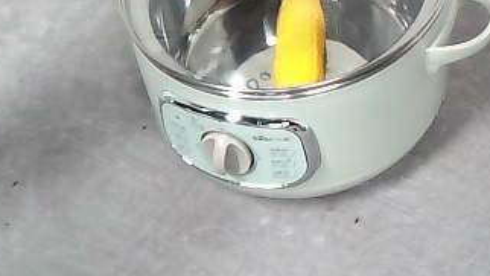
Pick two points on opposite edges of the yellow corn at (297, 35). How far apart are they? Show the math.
Actual size ≈ 3.9 cm
Edges: (277, 35), (324, 35)
Apparent size = 324 − 277 = 47 px
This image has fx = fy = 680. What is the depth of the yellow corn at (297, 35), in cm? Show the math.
Depth = focal length × actual size / apparent size = 680 × 3.9 / 47 = 56.4 cm
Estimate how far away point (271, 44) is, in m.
0.606
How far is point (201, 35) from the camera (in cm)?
58.2
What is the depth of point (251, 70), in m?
0.604
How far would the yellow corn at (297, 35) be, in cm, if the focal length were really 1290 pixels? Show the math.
Depth = focal length × actual size / apparent size = 1290 × 3.9 / 47 = 107.0 cm
